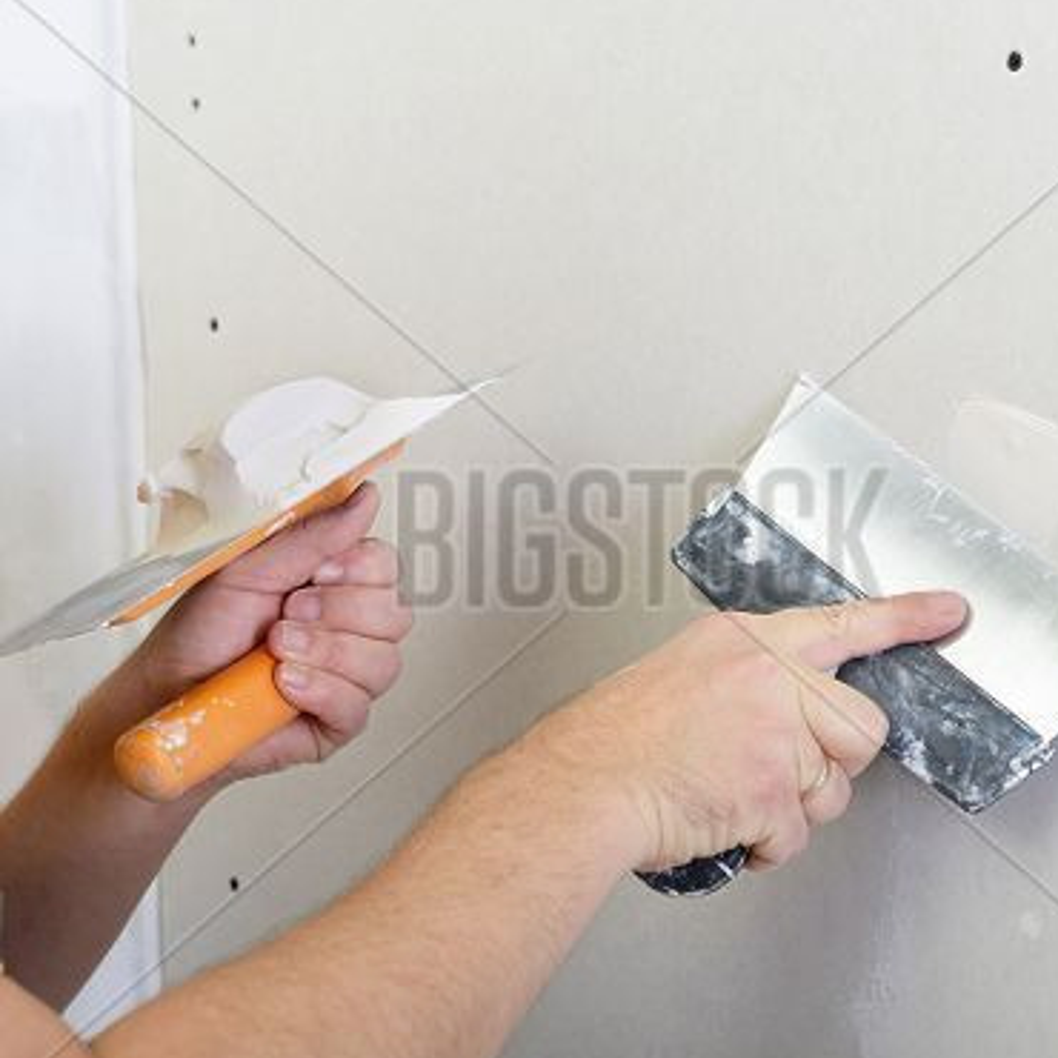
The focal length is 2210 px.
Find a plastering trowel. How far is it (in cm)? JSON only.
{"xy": [896, 547], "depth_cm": 97.0}
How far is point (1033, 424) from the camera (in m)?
0.932
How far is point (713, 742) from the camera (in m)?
0.948
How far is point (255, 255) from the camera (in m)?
1.301
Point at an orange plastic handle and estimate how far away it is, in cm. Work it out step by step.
Location: (224, 693)
Edges: (155, 802), (401, 441)
Size in pixels = sqrt((401 - 155)^2 + (802 - 441)^2) = 437 px
Physical size: about 19.7 cm
Depth = focal length * physical size / size in pixels = 2210 * 19.7 / 437 = 99.6 cm
